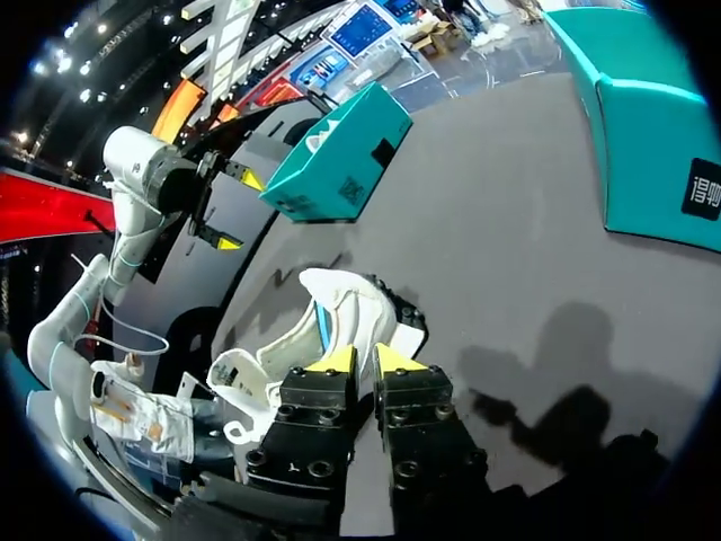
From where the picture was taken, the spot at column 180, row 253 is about 1927 mm away.
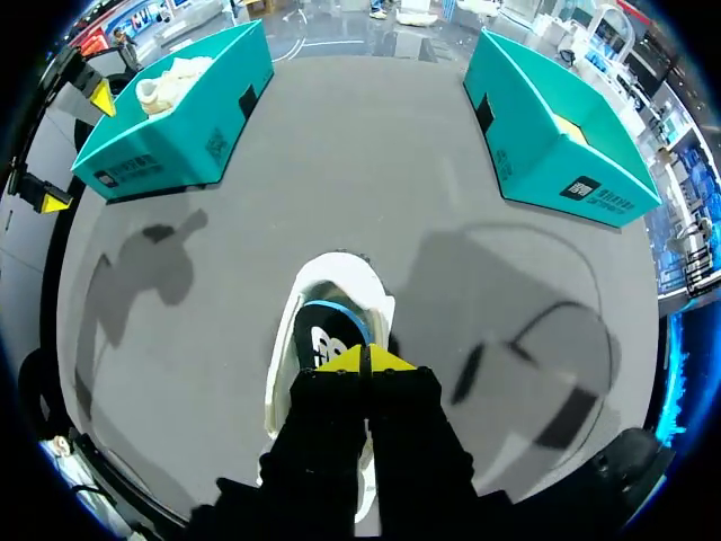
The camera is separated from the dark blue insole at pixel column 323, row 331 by 151 mm.
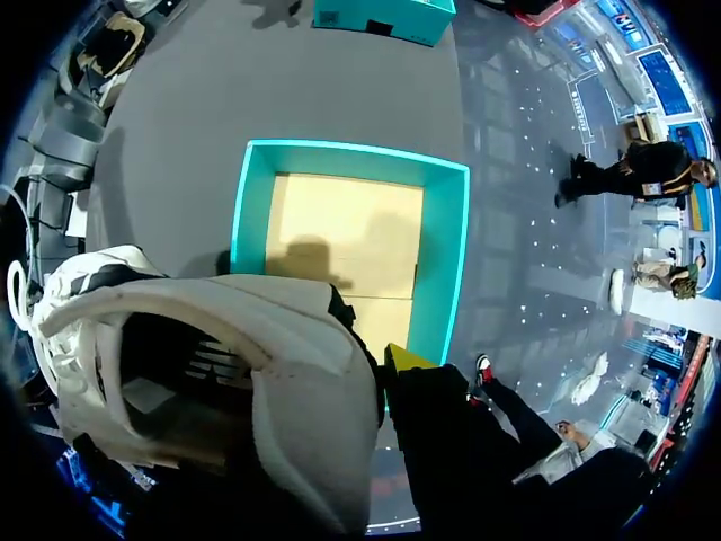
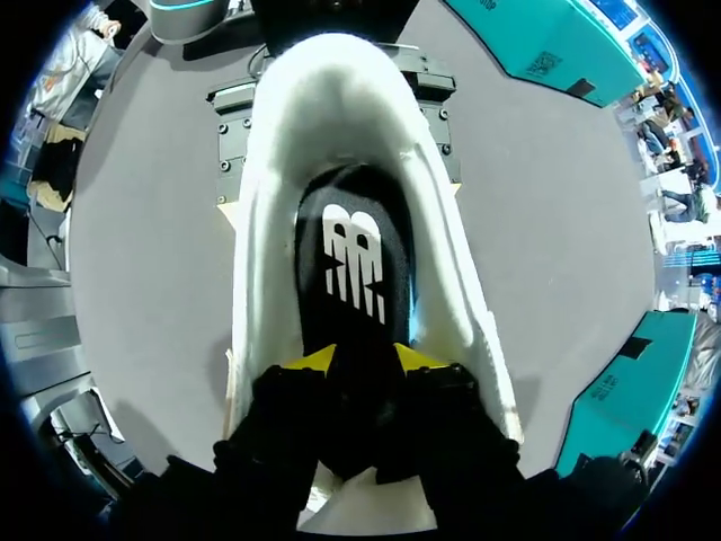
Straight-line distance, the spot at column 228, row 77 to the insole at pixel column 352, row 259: 226 mm.
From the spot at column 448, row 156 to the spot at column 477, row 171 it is 75 mm.
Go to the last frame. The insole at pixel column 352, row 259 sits 112 mm from the camera.
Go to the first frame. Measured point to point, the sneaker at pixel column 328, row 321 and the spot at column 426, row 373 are 129 mm apart.
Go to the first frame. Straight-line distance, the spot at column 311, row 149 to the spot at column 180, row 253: 2177 mm.
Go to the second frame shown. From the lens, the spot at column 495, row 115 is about 272 mm away.
